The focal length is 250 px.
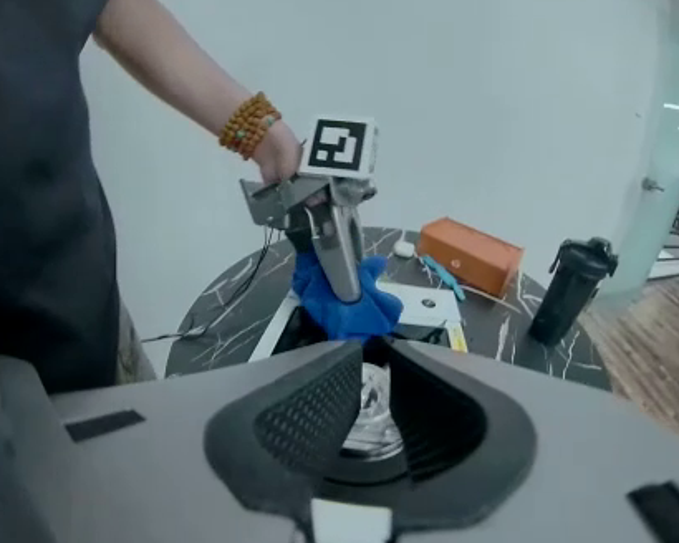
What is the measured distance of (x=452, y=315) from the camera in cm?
35.0

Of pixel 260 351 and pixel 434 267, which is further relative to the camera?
pixel 434 267

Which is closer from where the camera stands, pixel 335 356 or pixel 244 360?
pixel 335 356

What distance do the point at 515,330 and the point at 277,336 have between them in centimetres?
43.1

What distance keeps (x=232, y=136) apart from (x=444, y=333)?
35.9 centimetres

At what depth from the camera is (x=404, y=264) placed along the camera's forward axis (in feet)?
2.03

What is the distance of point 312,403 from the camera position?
8.4 cm

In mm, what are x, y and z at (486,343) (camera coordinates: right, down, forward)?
(255, 138, 404)

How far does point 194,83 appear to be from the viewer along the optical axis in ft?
0.68

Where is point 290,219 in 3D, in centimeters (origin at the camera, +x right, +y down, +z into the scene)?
(-5.3, -5.5, 26.5)

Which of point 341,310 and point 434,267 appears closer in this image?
point 341,310

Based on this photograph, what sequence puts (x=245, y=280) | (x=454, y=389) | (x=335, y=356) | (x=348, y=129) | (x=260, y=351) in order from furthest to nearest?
1. (x=245, y=280)
2. (x=260, y=351)
3. (x=348, y=129)
4. (x=335, y=356)
5. (x=454, y=389)

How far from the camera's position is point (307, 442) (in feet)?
0.27

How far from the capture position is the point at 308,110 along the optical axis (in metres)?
0.85

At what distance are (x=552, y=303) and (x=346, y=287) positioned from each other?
388 millimetres

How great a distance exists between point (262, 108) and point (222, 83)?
0.06m

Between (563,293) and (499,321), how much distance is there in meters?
0.14

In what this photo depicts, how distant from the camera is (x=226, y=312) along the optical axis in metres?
0.46

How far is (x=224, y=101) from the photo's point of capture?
222mm

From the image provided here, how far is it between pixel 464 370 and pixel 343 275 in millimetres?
172

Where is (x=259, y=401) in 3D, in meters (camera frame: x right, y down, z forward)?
(-0.023, 0.037, 0.068)

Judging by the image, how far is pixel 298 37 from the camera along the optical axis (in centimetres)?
70.6

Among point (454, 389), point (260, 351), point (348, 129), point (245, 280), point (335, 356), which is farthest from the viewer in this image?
point (245, 280)
